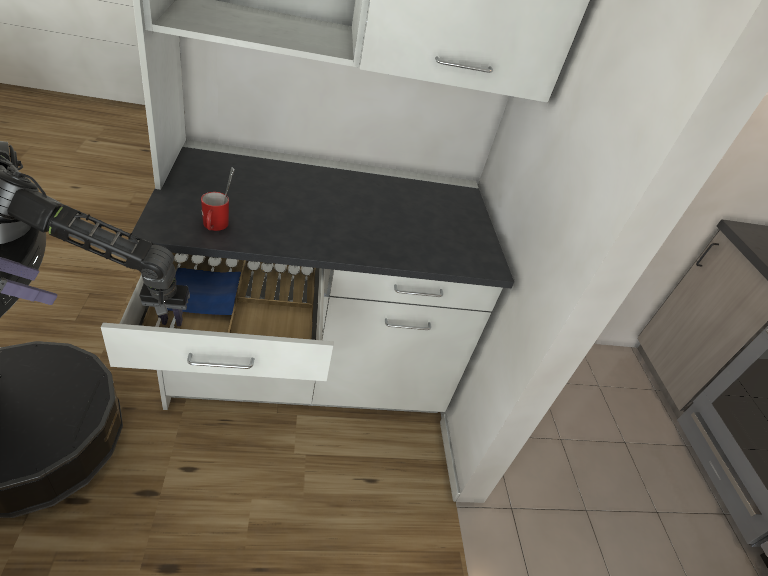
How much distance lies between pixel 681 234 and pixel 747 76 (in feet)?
5.419

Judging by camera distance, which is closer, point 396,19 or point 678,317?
point 396,19

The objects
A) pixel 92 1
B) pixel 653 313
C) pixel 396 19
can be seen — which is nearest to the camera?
pixel 396 19

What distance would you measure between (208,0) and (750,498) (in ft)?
9.046

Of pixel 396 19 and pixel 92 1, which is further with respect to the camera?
pixel 92 1

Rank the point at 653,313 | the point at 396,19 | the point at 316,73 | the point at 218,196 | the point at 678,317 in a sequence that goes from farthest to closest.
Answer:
the point at 653,313, the point at 678,317, the point at 316,73, the point at 218,196, the point at 396,19

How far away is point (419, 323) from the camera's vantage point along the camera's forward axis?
1838 mm

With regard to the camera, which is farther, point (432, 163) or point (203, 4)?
point (432, 163)

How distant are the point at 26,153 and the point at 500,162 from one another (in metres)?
3.031

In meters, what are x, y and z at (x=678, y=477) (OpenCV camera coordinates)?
(1.352, 0.870, 2.331)

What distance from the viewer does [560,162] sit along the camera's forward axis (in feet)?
4.826

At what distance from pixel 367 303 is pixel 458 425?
2.342 ft

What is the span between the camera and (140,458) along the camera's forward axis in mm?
1922

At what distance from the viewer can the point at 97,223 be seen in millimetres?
1164

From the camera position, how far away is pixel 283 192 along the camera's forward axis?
1.791 metres

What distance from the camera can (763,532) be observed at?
2024 mm

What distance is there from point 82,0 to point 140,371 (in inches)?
110.01

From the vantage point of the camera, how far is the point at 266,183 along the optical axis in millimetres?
1814

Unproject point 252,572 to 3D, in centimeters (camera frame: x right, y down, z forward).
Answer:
(-44.2, 95.7, 170.9)

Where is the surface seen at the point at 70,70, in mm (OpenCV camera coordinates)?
(-2302, -1597, 3728)

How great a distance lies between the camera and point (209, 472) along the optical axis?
193.3cm

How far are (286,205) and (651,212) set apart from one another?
1114 mm

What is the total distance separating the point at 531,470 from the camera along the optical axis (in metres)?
2.210
